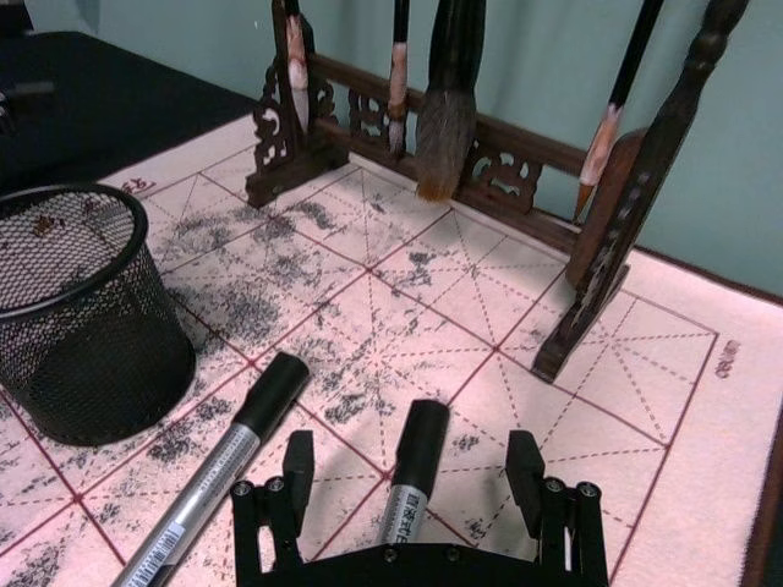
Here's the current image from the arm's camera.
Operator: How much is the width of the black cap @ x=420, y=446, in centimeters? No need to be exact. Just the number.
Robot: 2
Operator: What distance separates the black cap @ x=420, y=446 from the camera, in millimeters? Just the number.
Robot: 217
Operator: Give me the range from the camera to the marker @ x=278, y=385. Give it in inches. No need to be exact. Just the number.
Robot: 9
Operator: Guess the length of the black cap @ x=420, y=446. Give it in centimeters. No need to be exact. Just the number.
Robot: 4
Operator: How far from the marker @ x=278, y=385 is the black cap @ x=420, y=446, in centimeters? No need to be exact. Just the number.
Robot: 8
